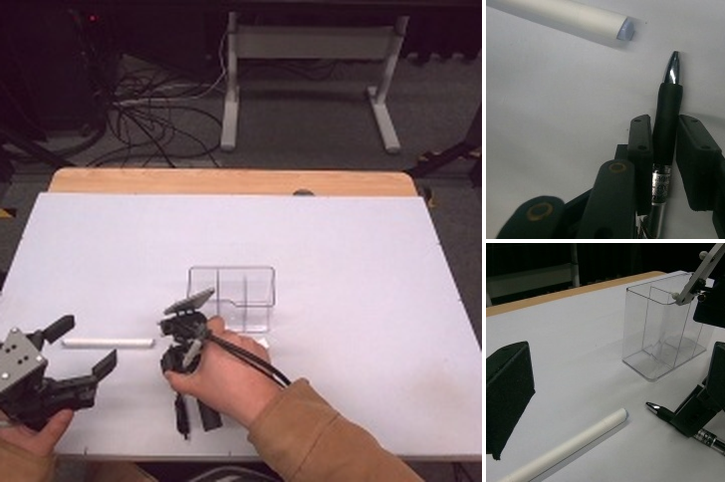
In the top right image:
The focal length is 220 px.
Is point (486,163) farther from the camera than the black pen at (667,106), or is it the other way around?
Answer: point (486,163)
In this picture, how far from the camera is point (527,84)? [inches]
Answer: 5.7
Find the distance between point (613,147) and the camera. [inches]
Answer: 4.7
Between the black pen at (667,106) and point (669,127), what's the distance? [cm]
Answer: 0.9
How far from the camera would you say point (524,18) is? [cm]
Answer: 14.7
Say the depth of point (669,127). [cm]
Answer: 8.6
